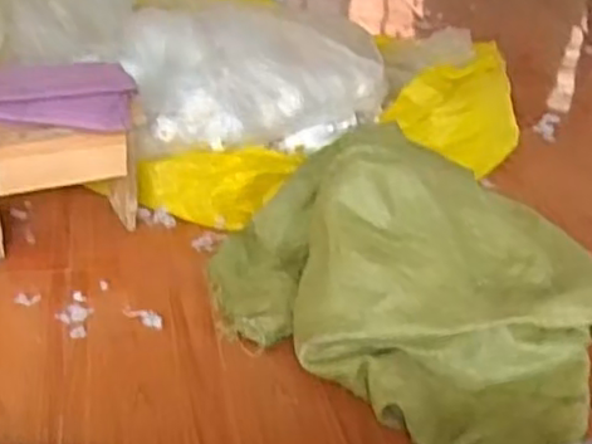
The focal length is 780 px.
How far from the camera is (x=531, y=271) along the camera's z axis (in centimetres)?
124.9

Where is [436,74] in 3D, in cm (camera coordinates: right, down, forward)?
(30.7, -32.0, 173.3)

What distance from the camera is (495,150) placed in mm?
1773

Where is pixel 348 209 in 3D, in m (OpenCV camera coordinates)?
(0.082, -0.019, 1.217)

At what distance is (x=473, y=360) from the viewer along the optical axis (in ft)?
3.834

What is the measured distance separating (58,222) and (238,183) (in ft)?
1.121

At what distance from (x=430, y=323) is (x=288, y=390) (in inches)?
9.19

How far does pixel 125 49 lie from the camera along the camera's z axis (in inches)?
60.98

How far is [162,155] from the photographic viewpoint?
147.1cm

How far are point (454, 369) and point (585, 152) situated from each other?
98.9 cm

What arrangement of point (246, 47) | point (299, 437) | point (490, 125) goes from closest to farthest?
point (299, 437) → point (246, 47) → point (490, 125)

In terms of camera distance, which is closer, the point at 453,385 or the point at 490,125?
the point at 453,385

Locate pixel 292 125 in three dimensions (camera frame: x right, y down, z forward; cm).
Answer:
(-0.8, -19.5, 159.0)

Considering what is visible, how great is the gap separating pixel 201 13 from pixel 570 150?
3.141ft

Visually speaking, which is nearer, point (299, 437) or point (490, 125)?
point (299, 437)

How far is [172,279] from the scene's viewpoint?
4.369 ft

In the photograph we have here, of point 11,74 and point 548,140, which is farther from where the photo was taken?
point 548,140

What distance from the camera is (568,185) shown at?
5.923 ft

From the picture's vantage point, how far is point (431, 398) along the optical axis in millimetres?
1111

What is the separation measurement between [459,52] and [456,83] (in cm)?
15.6

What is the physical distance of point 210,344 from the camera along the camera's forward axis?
1200 mm

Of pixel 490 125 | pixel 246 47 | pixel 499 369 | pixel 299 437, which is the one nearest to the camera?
pixel 299 437

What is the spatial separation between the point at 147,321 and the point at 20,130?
36.4 cm
